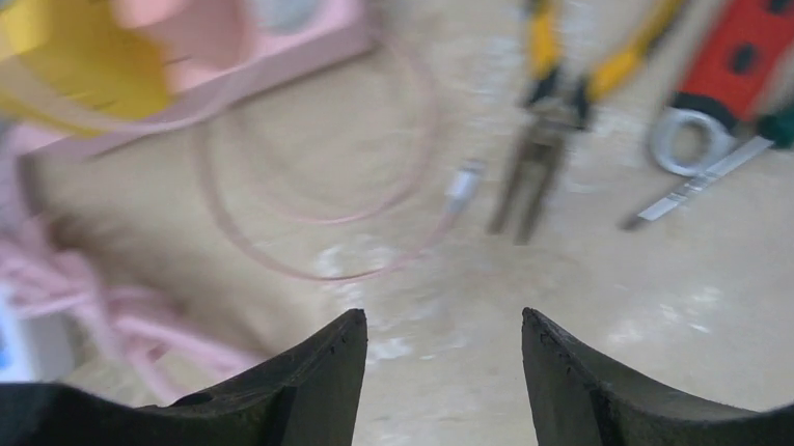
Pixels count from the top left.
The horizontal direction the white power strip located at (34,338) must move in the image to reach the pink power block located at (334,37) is right.
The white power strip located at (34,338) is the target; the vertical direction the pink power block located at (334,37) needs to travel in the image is down.
